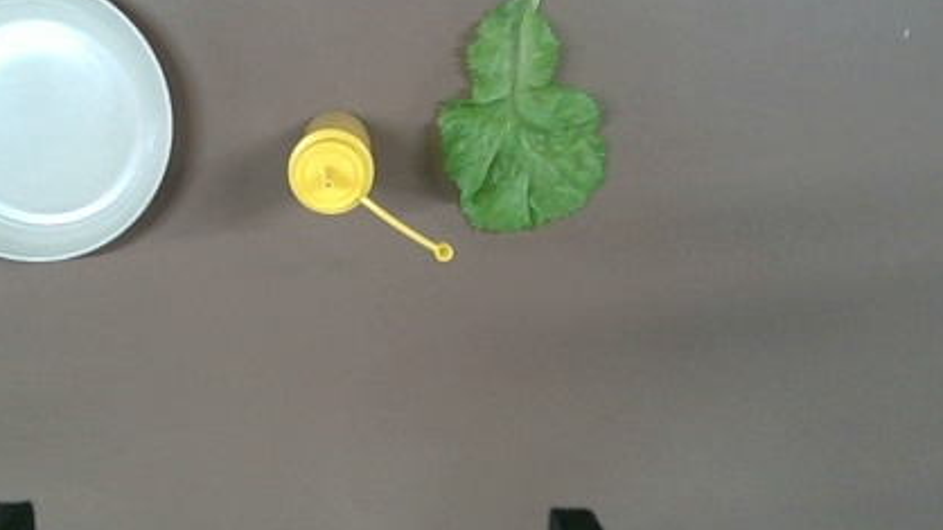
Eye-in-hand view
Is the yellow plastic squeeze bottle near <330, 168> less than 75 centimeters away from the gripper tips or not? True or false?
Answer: True.
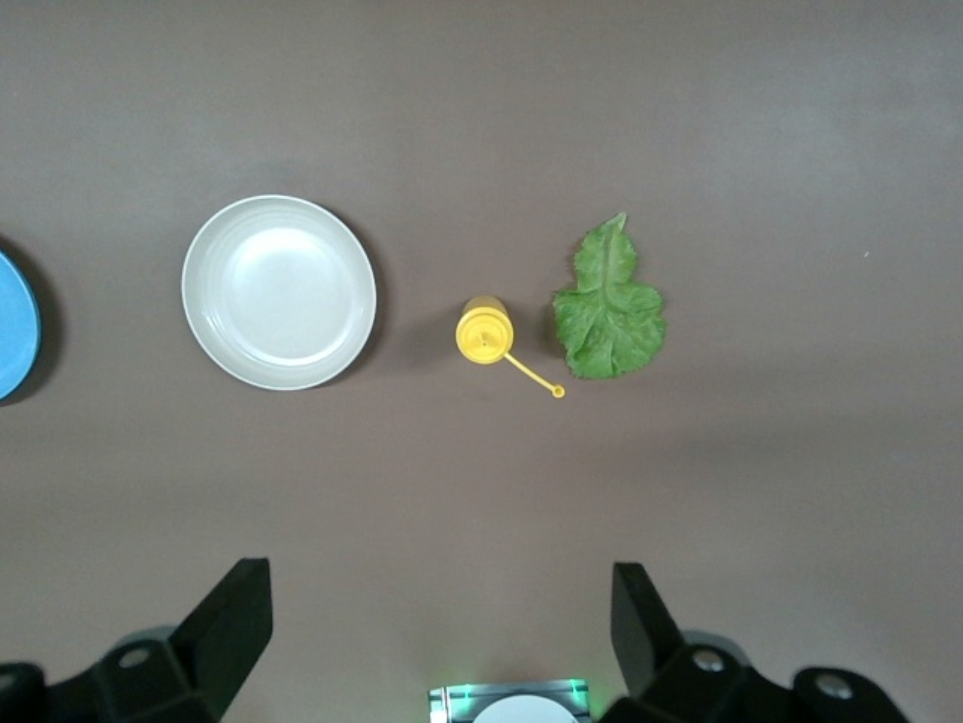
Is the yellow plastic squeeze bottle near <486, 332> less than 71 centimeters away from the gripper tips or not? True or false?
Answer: True.
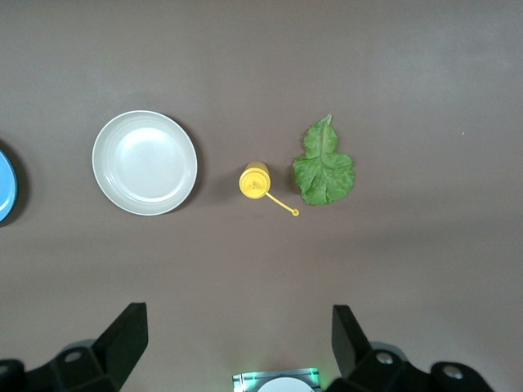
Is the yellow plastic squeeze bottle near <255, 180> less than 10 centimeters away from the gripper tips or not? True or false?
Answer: False.
